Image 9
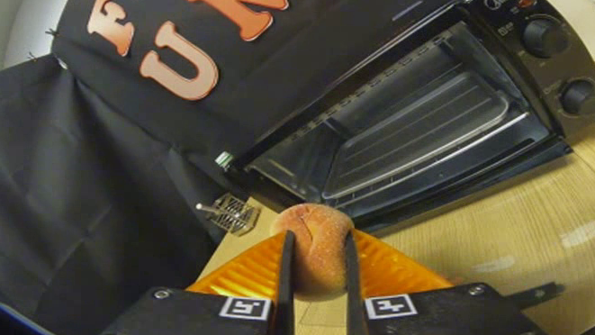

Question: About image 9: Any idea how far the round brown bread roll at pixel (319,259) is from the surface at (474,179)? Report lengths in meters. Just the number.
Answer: 0.192

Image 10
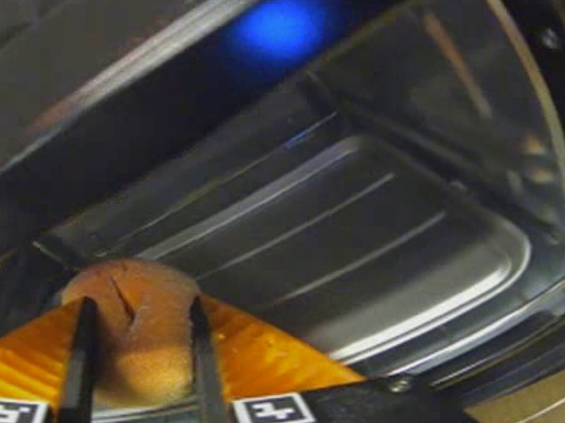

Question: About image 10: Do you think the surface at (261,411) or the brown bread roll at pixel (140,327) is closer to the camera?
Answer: surface at (261,411)

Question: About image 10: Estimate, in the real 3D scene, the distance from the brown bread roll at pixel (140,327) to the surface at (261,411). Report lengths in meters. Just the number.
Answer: 0.061

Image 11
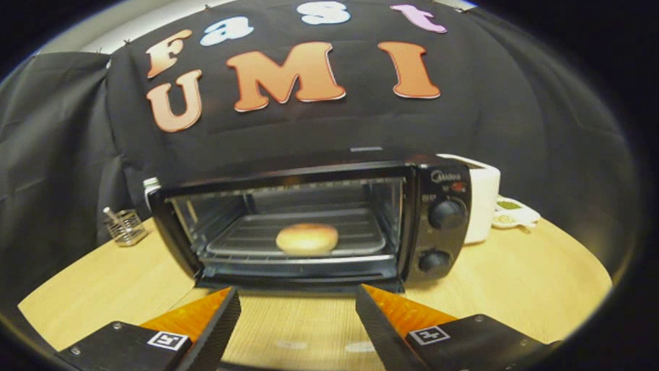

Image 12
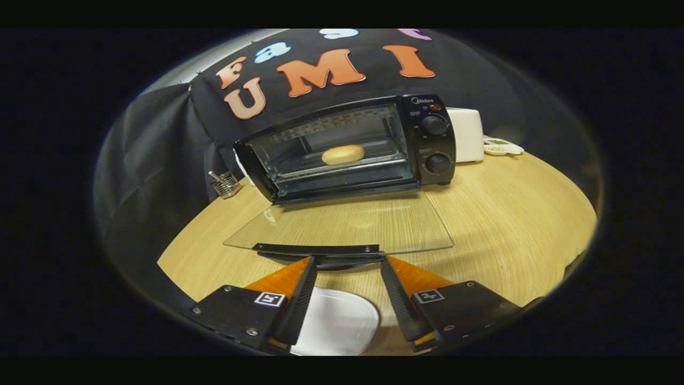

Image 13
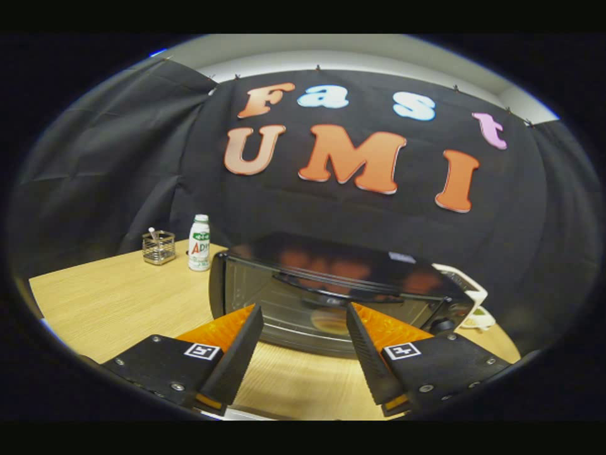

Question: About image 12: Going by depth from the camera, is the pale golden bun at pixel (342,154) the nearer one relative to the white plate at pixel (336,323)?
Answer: No.

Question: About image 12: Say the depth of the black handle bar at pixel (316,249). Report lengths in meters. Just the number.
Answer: 0.179

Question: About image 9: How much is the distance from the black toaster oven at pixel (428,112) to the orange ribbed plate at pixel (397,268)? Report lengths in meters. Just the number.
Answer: 0.277

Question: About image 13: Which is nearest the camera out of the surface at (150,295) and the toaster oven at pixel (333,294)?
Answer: toaster oven at pixel (333,294)

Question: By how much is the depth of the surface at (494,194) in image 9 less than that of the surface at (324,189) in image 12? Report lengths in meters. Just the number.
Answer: 0.084

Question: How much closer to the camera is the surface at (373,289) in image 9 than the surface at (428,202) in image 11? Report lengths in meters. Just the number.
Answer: 0.118

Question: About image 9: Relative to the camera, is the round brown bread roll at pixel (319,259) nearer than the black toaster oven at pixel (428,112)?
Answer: Yes.

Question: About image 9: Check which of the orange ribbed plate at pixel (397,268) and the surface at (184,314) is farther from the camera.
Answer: orange ribbed plate at pixel (397,268)

